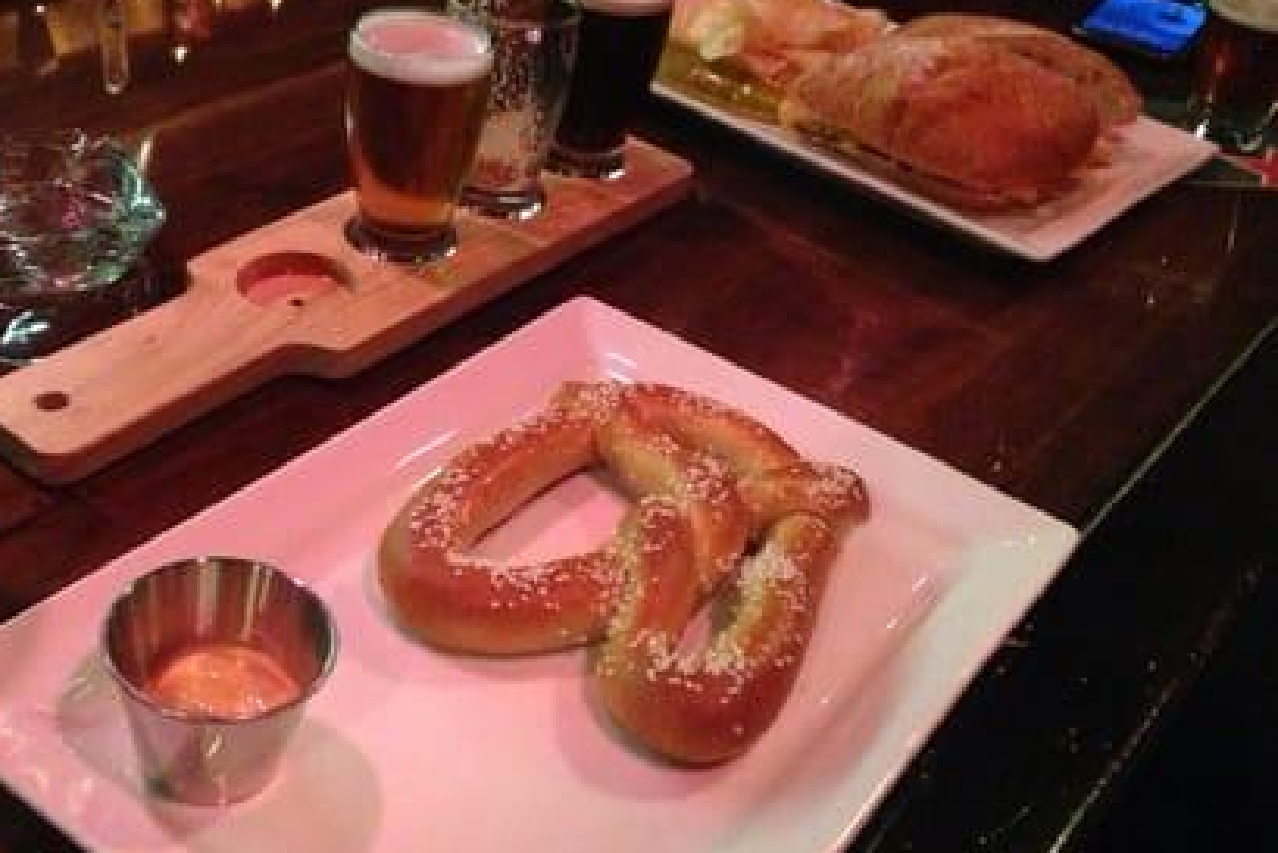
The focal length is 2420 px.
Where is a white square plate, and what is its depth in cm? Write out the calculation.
Position in the image: (1023, 229)
Opposite edges: (654, 92), (1198, 167)
Size in the image = sqrt((1198 - 654)^2 + (167 - 92)^2) = 549 px
Actual size: about 24.7 cm
Depth = focal length * actual size / size in the image = 2420 * 24.7 / 549 = 108.9 cm
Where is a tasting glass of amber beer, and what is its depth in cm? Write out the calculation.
Position in the image: (414, 129)
Opposite edges: (401, 260), (423, 10)
Size in the image = sqrt((423 - 401)^2 + (260 - 10)^2) = 251 px
Actual size: about 9.9 cm
Depth = focal length * actual size / size in the image = 2420 * 9.9 / 251 = 95.5 cm
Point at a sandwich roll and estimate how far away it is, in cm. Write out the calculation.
Position in the image: (951, 117)
Opposite edges: (792, 89), (1095, 142)
Size in the image = sqrt((1095 - 792)^2 + (142 - 89)^2) = 308 px
Actual size: about 13.5 cm
Depth = focal length * actual size / size in the image = 2420 * 13.5 / 308 = 106.1 cm
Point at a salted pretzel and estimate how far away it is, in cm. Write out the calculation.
Position in the image: (648, 567)
Opposite edges: (392, 523), (823, 585)
Size in the image = sqrt((823 - 392)^2 + (585 - 523)^2) = 435 px
Actual size: about 14.4 cm
Depth = focal length * actual size / size in the image = 2420 * 14.4 / 435 = 80.1 cm
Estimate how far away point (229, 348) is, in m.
0.89
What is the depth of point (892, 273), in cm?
103.4
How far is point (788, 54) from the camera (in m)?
1.15
